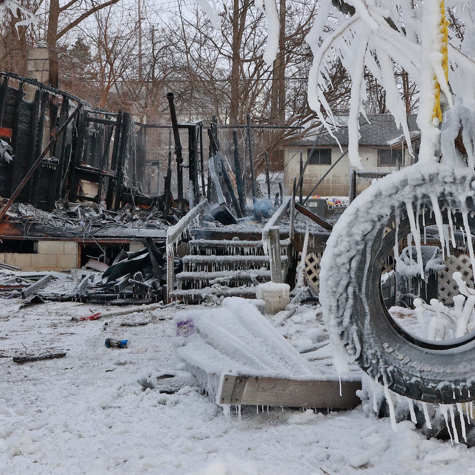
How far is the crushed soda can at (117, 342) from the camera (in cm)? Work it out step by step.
Edges: (104, 342), (127, 343)
Physical size ≈ 24.2 cm
Size in pixels = √((127 - 104)² + (343 - 342)²) = 23 px
Focal length ≈ 470 px
Depth = focal length × physical size / size in pixels = 470 × 24.2 / 23 = 494.5 cm
